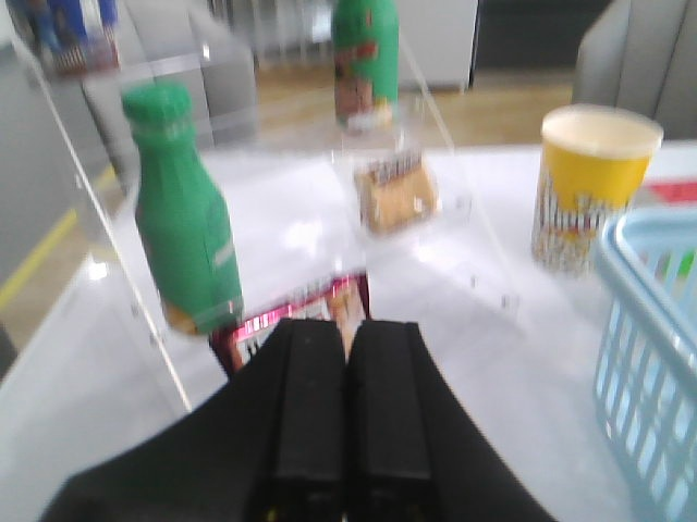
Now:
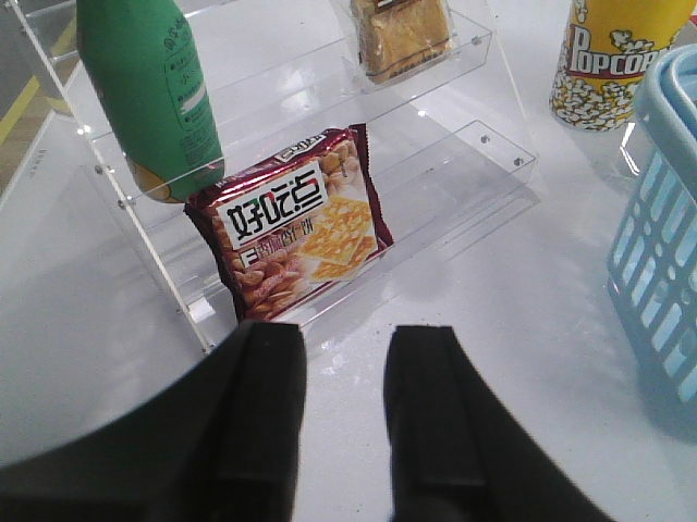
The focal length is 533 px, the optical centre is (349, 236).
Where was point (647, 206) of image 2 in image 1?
[616, 341]
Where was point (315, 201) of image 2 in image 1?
hidden
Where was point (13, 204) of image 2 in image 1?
[46, 344]
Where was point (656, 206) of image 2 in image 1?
[622, 341]
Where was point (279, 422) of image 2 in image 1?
on the gripper
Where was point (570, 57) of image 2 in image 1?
[543, 214]
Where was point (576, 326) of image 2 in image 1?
[569, 457]
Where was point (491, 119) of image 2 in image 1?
[478, 266]
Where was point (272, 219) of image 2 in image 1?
hidden
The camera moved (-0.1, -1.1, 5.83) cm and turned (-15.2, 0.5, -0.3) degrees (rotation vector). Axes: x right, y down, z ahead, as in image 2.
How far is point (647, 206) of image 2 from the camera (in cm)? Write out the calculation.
Same point in image 1: (616, 341)
Lens distortion: small
With the camera's turn undone = (616, 341) rotated by (15.2, -0.5, 0.3) degrees = (606, 199)
Disparity in x = 606 - 647 = -41 px
Pixels from centre = 606 - 349 = 257 px
Depth = (focal length × move right - pixels from centre × move ahead) / disparity = (533 × (-0.1) - 257 × 5.83) / (-41) = (-53.3 - 1498.31) / (-41) = -1551.61 / (-41) = 37.8 cm
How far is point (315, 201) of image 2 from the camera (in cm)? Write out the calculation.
Same point in image 1: hidden, so can't triangulate
Estimated depth ≈ 39.0 cm
